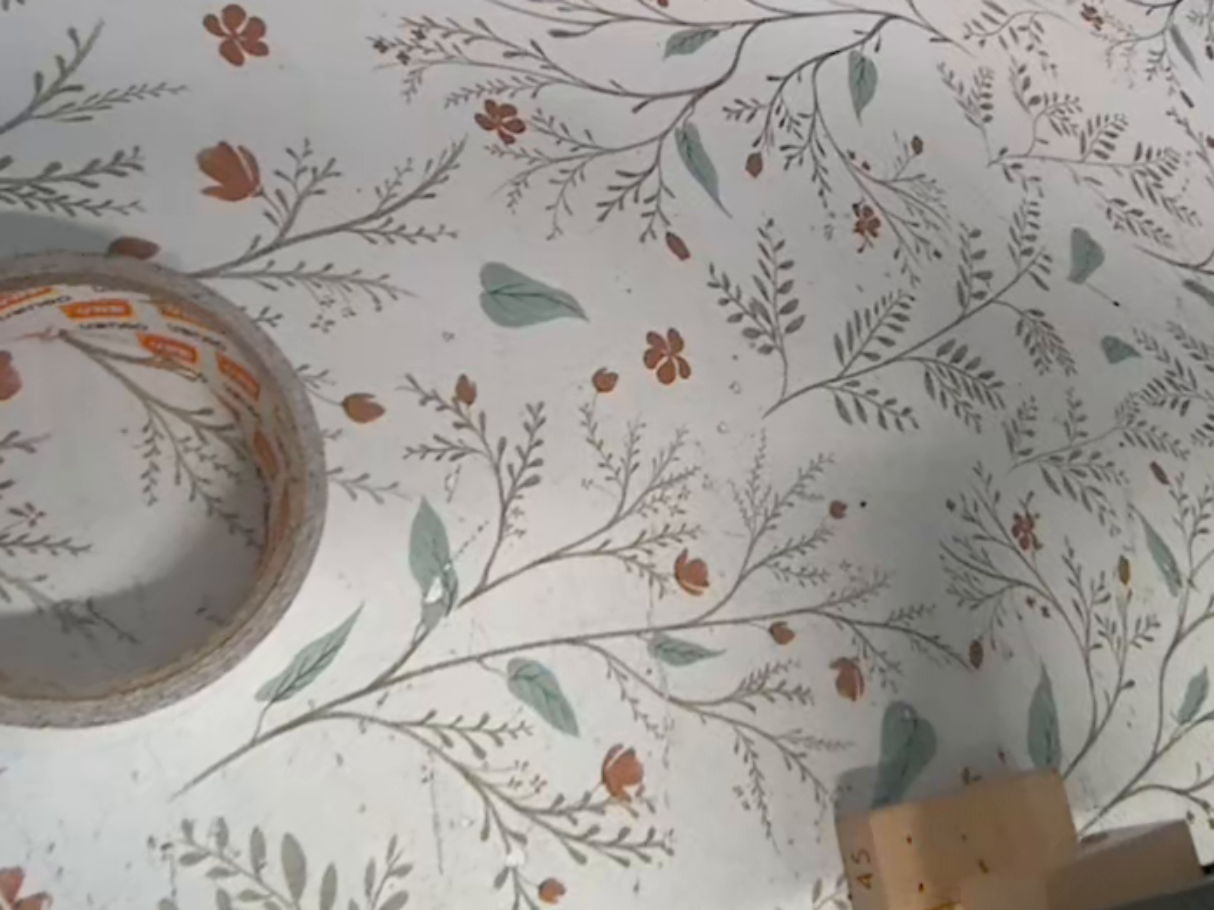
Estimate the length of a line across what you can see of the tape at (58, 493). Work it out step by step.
True size ~ 8.8 cm
Opposite edges: (59, 252), (59, 727)
Size in the image = 727 - 252 = 475 px
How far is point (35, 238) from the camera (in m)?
0.263
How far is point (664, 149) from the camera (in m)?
0.381
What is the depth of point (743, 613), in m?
0.326
